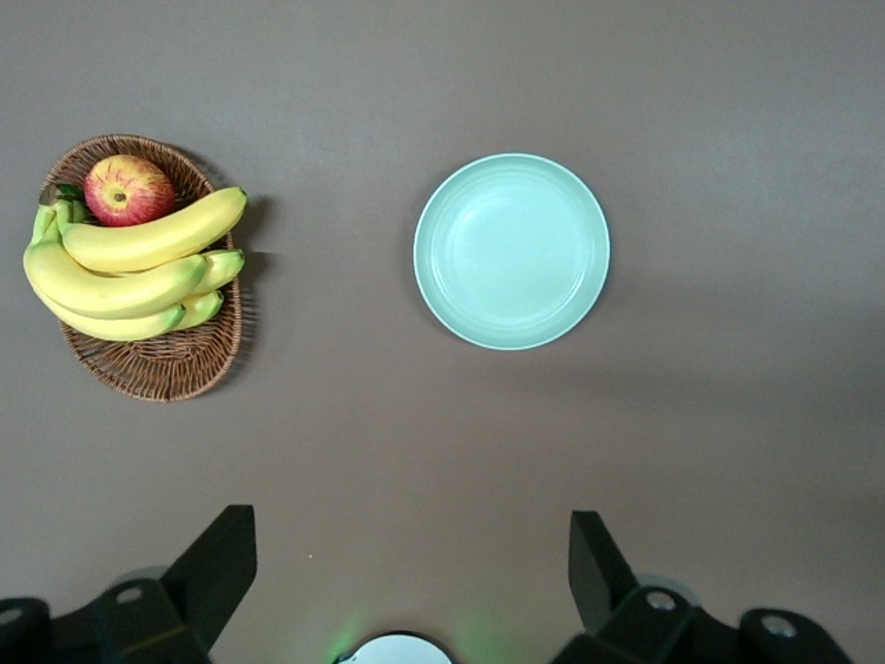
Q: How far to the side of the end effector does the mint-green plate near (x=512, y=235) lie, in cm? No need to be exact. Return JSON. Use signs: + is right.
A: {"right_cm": 8}
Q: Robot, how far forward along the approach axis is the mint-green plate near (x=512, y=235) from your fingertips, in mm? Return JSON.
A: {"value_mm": 413}
